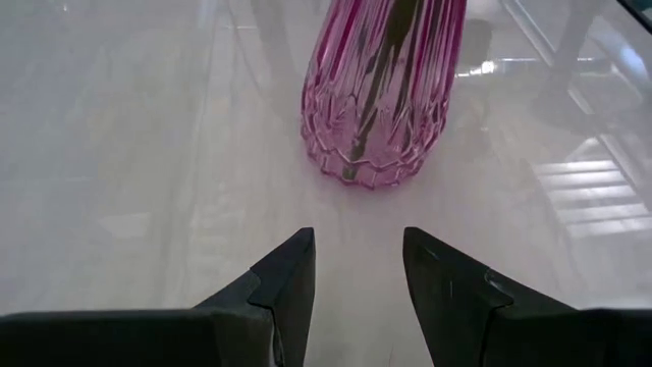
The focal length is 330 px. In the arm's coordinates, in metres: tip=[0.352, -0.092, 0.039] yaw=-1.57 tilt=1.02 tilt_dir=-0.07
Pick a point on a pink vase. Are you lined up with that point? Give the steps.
Pink vase: at (381, 67)
Where the gripper would land if lowered vertically: (342, 291)
Gap right in the picture ≈ 0.006 m
Gap up in the picture ≈ 0.058 m
Picture right, in the arm's axes = (cos(yaw), sin(yaw)) = (cos(-1.57), sin(-1.57)) = (0.001, -1.000)
Picture up, in the arm's axes = (-sin(yaw), cos(yaw)) = (1.000, 0.001)
Move = gap right × picture right + gap up × picture up = 0.006 × (0.001, -1.000) + 0.058 × (1.000, 0.001) = (0.058, -0.006) m
New position = tip + move = (0.352, -0.092) + (0.058, -0.006) = (0.410, -0.098) m
Distance to move = √(0.058² + (-0.006)²) = 0.058 m
Lined up (within 0.02 m)? 0.058 ≥ 0.02, so no
